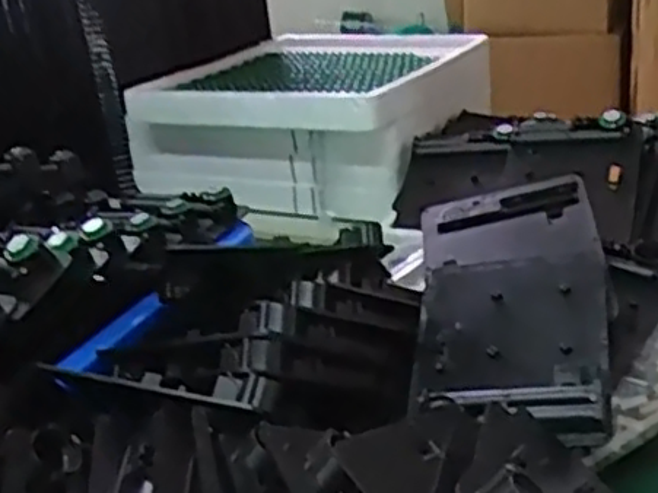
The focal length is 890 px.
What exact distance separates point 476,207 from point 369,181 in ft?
0.81

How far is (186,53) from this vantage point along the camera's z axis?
104.9 cm

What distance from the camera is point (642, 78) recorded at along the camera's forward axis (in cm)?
197.6

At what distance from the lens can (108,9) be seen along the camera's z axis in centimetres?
92.4

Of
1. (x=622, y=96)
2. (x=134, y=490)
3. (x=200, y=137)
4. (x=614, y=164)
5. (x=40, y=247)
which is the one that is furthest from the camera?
(x=622, y=96)

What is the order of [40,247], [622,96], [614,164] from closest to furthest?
[40,247]
[614,164]
[622,96]

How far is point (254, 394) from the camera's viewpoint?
1.384 ft

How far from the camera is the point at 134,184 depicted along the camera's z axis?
3.330 feet

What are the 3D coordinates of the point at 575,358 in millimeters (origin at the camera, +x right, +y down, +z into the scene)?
(137, 62, 490)

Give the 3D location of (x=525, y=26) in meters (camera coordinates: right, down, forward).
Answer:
(0.487, -0.543, 2.191)

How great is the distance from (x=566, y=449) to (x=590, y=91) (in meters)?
1.88

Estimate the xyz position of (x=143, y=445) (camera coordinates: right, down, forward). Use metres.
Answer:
(-0.084, 0.090, 0.407)

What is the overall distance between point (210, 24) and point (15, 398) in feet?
2.30

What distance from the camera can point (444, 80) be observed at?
92.6 centimetres

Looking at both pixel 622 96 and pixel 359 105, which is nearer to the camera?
pixel 359 105

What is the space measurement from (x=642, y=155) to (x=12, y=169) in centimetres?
50.6

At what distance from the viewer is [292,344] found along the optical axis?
0.46 meters

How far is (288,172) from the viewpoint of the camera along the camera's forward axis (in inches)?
36.13

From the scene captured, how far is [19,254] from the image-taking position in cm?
51.5

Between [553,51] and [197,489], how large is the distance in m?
2.02

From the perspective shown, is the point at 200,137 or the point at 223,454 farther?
the point at 200,137

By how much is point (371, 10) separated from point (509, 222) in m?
2.27

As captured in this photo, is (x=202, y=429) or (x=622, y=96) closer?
(x=202, y=429)
